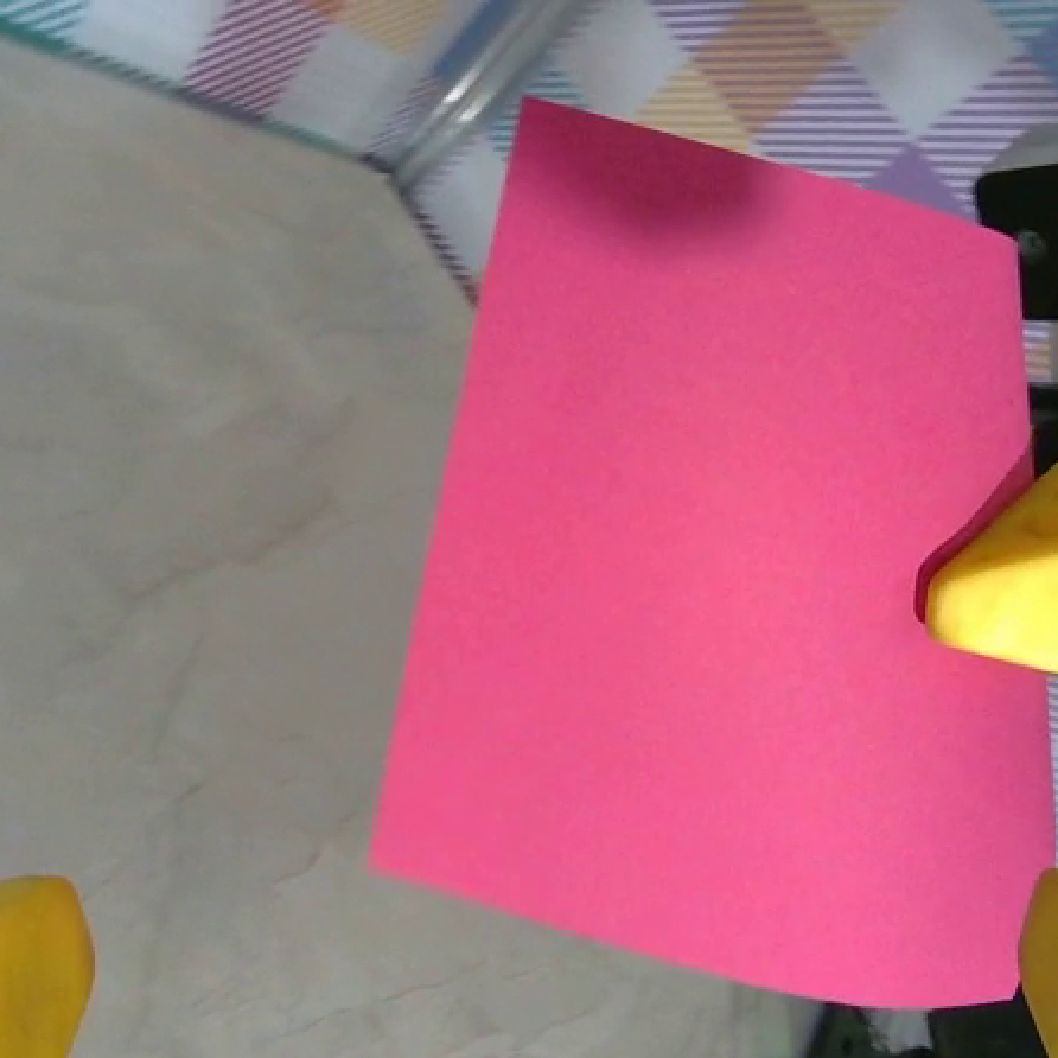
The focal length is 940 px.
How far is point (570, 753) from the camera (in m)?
0.202
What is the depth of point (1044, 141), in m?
0.222
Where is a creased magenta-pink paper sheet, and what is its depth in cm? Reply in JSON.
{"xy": [691, 746], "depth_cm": 20.1}
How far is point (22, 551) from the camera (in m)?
0.337
